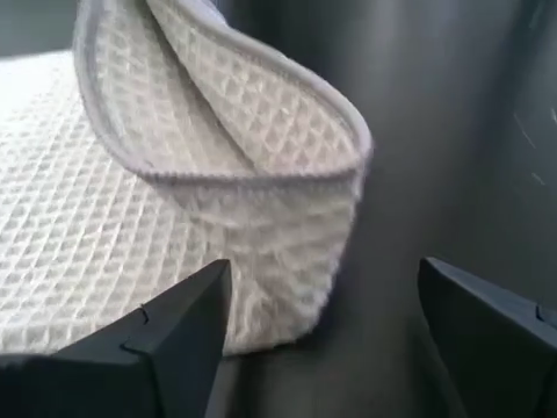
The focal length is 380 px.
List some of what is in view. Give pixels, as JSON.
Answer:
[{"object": "raised curl", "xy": [266, 151]}]

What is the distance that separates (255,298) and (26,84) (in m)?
0.215

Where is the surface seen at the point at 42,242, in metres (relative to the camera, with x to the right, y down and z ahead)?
(-0.095, 0.013, 0.155)

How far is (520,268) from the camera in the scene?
5.11 inches

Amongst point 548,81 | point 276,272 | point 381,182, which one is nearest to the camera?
point 276,272

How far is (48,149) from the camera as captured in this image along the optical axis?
0.633ft

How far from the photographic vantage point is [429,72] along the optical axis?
209mm

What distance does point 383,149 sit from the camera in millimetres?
174

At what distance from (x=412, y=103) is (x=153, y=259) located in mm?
147

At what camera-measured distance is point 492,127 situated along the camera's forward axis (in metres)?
0.176

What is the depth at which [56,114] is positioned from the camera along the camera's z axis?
0.212 meters

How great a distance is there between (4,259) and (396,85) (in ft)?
0.661

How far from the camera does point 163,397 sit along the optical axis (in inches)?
2.51

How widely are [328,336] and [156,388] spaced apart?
0.238 feet

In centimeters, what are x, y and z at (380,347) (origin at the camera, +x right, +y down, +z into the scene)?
(3.3, 4.4, 11.9)

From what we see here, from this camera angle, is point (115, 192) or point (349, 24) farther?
point (349, 24)

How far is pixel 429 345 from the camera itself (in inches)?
4.61

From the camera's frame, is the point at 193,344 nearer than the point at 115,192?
Yes
